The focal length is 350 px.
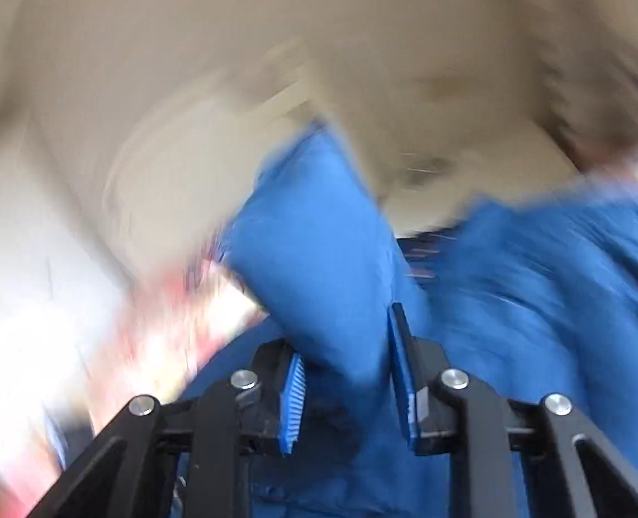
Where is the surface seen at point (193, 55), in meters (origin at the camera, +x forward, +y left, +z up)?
(0.986, 0.451, 0.687)

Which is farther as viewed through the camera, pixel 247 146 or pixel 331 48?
pixel 247 146

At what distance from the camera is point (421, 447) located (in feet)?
0.225

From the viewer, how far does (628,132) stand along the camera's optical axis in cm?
41.8

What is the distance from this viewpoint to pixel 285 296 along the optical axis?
0.088 meters

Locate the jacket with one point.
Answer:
[318,253]

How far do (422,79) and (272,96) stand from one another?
18.40 inches

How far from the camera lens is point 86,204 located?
5.538 ft

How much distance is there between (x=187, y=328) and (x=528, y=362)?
20.34 inches

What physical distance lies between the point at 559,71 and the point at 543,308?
598 millimetres

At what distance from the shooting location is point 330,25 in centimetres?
81.5

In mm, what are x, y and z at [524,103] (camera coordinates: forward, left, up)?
(766, -567, 428)

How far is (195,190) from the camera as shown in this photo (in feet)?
4.277

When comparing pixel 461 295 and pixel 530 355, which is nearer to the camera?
pixel 530 355

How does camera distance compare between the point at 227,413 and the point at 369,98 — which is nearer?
the point at 227,413

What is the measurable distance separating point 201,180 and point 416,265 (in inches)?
45.07

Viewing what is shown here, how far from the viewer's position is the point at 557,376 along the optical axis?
0.489 ft

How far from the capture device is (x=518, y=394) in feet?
0.526
